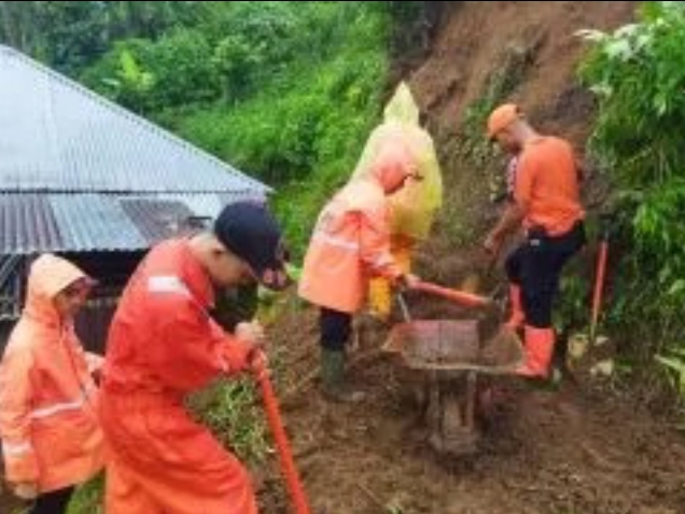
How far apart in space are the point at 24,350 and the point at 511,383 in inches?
121

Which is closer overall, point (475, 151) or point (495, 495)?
point (495, 495)

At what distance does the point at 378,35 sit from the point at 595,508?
8.38 m

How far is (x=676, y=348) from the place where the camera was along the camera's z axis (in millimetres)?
7218

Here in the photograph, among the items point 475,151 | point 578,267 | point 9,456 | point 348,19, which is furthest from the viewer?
point 348,19

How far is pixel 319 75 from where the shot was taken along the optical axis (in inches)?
627

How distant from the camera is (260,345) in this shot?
4.86m

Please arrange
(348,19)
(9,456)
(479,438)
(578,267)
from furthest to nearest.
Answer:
(348,19)
(578,267)
(479,438)
(9,456)

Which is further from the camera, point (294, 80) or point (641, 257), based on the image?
point (294, 80)

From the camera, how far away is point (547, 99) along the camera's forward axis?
9.24 m

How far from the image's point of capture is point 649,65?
723 centimetres

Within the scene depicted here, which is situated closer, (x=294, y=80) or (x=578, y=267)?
(x=578, y=267)

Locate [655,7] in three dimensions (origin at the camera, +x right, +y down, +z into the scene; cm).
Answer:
(204, -163, 749)

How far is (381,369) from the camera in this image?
7402 mm

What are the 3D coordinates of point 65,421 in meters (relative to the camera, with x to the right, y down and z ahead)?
(-1.41, 0.84, 5.80)

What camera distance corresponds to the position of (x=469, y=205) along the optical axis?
9.13 metres

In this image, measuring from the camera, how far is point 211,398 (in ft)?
25.6

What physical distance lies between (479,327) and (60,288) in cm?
273

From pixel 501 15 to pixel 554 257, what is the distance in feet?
15.4

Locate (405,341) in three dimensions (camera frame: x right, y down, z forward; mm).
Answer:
(369, 492, 6724)

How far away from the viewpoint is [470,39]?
1126 cm

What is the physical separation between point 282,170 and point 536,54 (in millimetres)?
5364

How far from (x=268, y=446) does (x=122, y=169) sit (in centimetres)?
506
